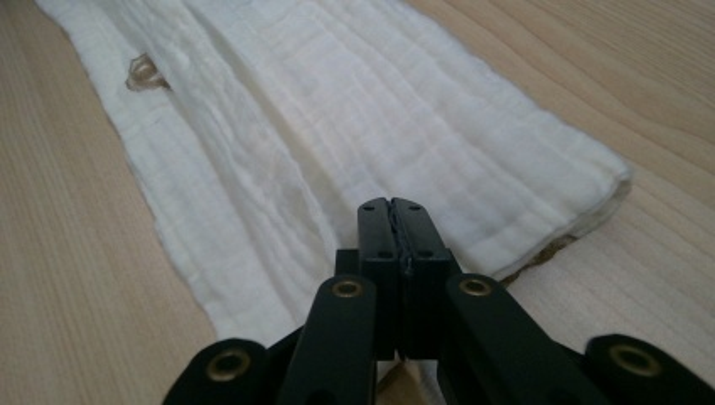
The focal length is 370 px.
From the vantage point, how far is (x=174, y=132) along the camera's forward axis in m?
0.157

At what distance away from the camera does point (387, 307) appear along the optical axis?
7.4 cm

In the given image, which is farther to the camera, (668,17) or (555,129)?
(668,17)

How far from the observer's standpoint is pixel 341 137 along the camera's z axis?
143 millimetres

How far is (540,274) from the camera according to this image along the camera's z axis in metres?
0.114

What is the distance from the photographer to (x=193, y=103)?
158 millimetres

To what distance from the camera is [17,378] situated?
121 millimetres

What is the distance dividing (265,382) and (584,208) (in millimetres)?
105

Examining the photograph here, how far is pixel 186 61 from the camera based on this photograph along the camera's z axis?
16.7 centimetres

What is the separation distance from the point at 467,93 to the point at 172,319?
0.439 feet

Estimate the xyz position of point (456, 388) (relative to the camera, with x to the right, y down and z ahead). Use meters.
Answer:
(0.018, 0.034, 0.067)

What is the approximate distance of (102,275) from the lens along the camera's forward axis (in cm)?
13.3

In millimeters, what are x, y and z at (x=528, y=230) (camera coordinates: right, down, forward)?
(51, 8, 109)

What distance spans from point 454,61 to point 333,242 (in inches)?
3.71

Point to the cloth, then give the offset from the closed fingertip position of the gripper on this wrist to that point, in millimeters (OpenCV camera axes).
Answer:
(354, 108), offset (-10, -44, 35)

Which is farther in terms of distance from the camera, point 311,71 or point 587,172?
point 311,71

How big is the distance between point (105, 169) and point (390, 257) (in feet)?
0.458
